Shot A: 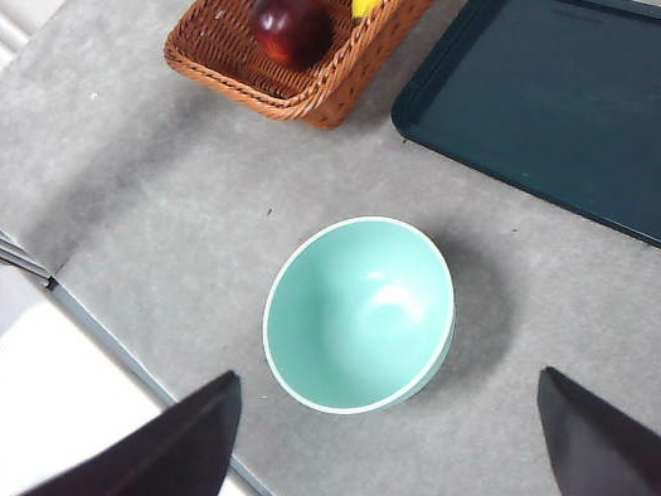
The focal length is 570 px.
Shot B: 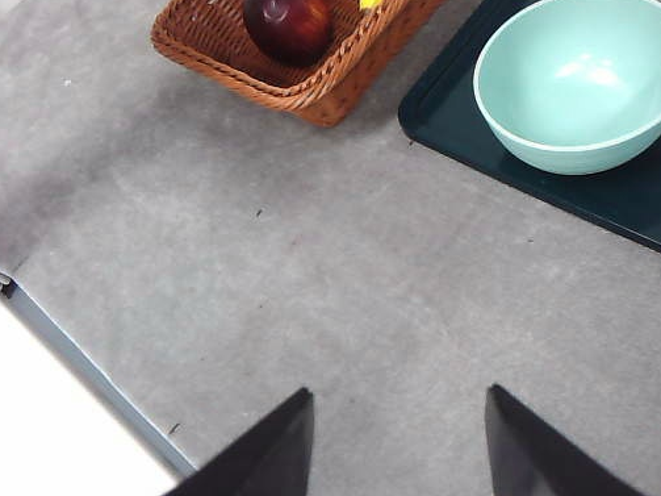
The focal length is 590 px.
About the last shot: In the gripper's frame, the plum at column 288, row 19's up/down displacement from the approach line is 82mm up.
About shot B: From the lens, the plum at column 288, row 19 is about 436mm away.
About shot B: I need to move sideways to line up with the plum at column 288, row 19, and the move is 80mm to the left.
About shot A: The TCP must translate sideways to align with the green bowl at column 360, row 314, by 20mm to the left.
